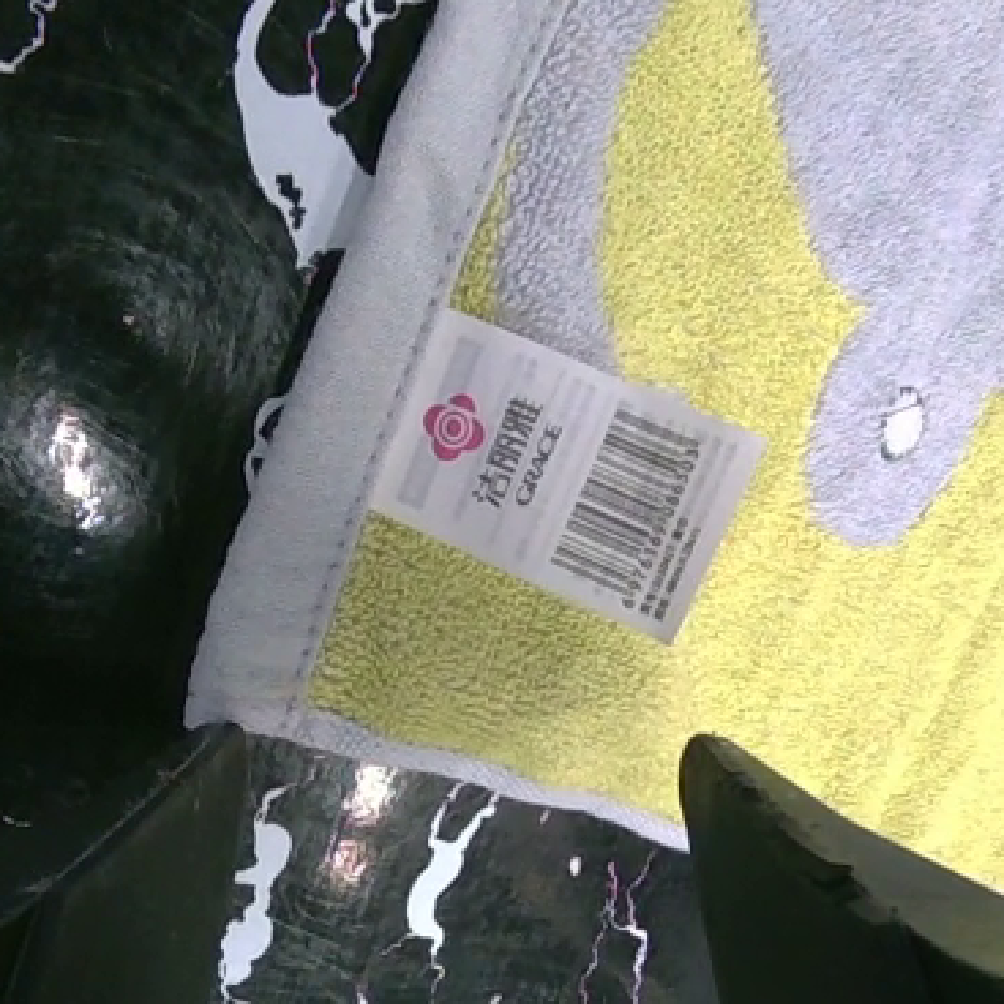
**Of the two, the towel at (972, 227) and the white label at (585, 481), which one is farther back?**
the towel

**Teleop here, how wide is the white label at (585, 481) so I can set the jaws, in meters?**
0.030 m

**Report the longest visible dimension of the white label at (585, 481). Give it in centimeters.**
4.7 cm

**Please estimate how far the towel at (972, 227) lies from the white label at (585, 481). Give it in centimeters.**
11.0 cm

